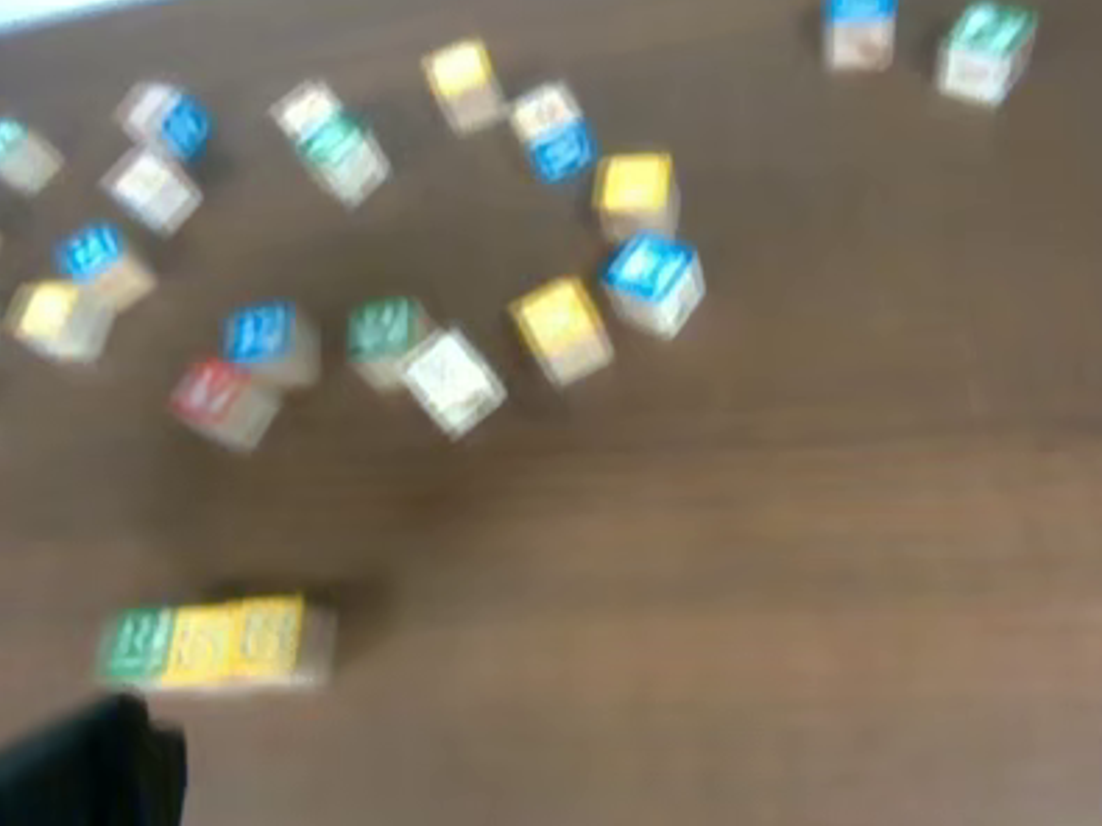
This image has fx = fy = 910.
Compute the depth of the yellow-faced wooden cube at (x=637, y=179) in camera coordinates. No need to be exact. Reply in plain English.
Seen from the camera, the yellow-faced wooden cube at (x=637, y=179) lies at a depth of 436mm.
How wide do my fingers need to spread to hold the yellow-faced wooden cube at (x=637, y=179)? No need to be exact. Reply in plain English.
A gripper closing on the yellow-faced wooden cube at (x=637, y=179) needs an opening of about 37mm.
